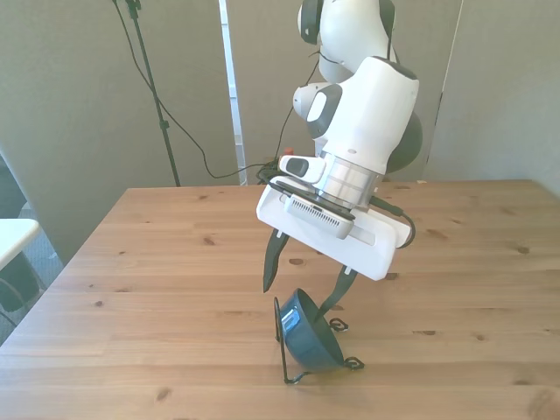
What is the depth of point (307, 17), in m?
0.74
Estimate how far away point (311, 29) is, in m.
0.75
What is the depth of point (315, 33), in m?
0.76
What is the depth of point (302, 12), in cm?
74.5
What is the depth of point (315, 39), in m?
0.78
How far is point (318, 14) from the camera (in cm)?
73.1
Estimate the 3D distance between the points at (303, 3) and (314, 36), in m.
0.07
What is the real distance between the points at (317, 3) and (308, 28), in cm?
5.0
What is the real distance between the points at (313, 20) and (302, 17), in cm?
3.6
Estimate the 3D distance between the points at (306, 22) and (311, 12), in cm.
2.1
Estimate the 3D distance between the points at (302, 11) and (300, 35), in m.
0.05
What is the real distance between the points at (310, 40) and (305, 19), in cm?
5.0
